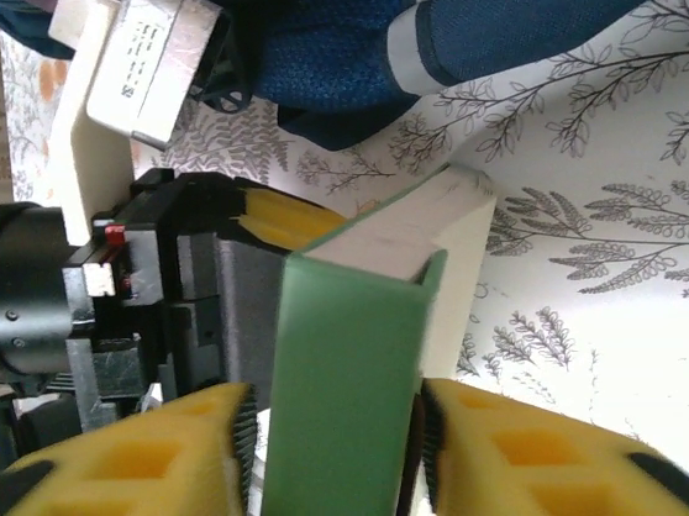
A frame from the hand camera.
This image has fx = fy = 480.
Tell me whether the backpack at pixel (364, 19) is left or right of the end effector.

right

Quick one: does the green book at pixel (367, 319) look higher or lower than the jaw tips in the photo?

Higher

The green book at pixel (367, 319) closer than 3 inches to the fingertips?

Yep

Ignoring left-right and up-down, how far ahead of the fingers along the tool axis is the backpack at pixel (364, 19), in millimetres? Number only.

105

